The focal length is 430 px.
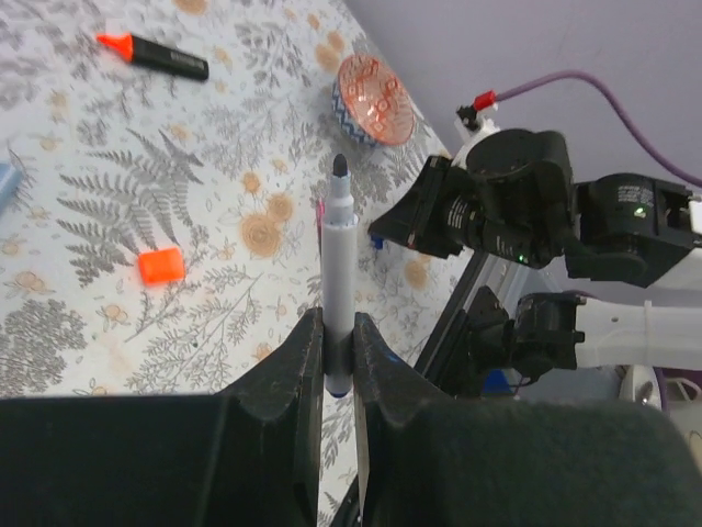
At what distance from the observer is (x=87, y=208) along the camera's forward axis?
336 millimetres

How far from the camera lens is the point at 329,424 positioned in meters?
0.420

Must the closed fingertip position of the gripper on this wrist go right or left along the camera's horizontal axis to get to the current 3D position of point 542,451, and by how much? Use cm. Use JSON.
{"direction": "right", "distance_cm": 1.6}

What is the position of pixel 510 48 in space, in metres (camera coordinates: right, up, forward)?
(0.233, 0.302, 0.590)

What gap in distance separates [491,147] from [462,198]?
0.089 meters

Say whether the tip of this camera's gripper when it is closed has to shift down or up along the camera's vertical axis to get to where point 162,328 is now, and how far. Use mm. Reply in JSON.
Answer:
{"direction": "down", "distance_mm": 32}

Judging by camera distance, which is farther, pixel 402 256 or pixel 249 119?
pixel 402 256

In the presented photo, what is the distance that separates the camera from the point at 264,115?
471 millimetres

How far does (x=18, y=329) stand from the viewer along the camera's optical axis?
290 millimetres

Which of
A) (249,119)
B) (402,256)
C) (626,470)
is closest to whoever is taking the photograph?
(626,470)

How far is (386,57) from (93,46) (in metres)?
0.442

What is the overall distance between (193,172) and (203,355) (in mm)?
168

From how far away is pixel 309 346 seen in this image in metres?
0.107

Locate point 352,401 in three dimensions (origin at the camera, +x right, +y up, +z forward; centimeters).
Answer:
(1.1, -13.8, 44.3)

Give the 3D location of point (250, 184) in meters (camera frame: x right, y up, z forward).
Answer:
(-0.093, 0.083, 0.436)

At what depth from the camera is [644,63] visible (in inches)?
20.78

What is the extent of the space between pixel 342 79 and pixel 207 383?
0.364 meters

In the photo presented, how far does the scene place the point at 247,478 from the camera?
48mm

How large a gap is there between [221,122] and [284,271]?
0.539 feet

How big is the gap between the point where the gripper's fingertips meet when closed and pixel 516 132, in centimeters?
25.3

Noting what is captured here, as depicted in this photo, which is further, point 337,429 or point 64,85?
point 337,429

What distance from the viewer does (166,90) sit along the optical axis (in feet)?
1.330

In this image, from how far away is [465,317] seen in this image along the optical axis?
23.04 inches

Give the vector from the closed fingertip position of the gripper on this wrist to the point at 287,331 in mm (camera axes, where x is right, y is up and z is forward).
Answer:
(-52, -44, 270)

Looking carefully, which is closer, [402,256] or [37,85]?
[37,85]

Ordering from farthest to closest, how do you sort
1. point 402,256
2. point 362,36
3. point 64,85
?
point 362,36 → point 402,256 → point 64,85

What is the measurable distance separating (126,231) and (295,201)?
17.6cm
